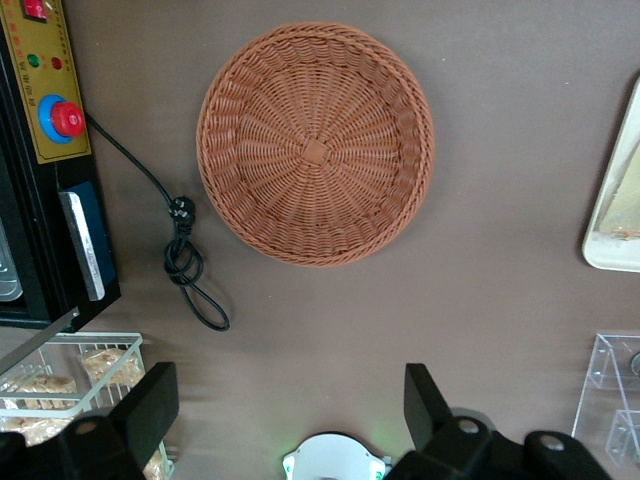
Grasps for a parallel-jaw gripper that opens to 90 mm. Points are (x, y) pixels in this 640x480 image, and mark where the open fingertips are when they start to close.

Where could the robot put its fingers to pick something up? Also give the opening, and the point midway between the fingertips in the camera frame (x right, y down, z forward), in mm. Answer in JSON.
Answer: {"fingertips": [[162, 240], [196, 243]], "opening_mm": 55, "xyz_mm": [-218, -5, 590]}

